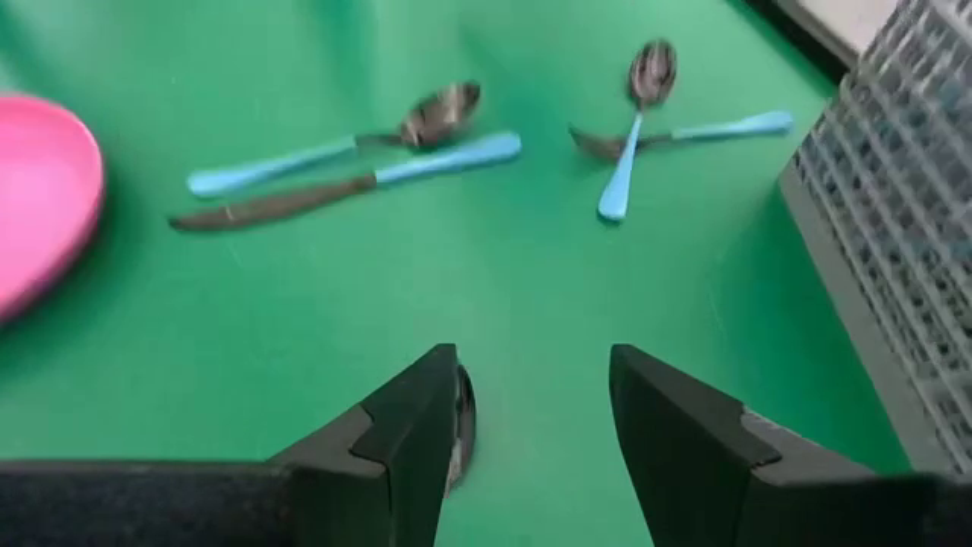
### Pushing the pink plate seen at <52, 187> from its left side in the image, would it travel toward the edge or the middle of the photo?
the middle

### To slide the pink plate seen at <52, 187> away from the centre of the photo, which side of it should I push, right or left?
right

